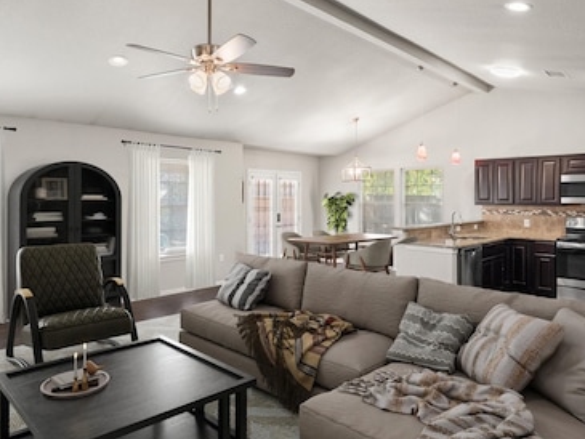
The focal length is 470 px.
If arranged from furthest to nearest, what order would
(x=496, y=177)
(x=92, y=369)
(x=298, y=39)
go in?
(x=496, y=177) → (x=298, y=39) → (x=92, y=369)

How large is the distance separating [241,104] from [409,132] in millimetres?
3725

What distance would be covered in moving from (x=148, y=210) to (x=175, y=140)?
46.3 inches

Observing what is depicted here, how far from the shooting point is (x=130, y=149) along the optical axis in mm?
6317

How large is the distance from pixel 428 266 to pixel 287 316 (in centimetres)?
299

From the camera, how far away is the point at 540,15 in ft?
10.4

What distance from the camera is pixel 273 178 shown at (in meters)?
9.01

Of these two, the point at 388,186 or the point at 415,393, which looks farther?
the point at 388,186

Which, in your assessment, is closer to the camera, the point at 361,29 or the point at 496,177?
the point at 361,29

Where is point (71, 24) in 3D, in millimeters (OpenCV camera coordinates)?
(-1833, -1612, 3782)

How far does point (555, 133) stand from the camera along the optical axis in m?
7.09

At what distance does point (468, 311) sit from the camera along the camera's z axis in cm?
285

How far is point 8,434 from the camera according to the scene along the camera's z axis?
103 inches

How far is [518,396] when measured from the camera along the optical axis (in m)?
2.15

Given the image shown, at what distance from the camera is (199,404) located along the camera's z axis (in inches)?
92.0

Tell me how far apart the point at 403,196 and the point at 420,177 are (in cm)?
49

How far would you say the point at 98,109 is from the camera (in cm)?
552

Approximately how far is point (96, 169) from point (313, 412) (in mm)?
4429

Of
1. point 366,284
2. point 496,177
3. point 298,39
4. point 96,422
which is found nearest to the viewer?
point 96,422

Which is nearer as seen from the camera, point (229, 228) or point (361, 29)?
point (361, 29)

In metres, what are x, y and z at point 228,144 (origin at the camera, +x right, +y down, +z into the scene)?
(-1.06, -1.23, 7.68)

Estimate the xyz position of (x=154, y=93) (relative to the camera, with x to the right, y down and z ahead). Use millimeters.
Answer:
(-1626, -1481, 5445)

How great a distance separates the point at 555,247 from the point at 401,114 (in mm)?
3229
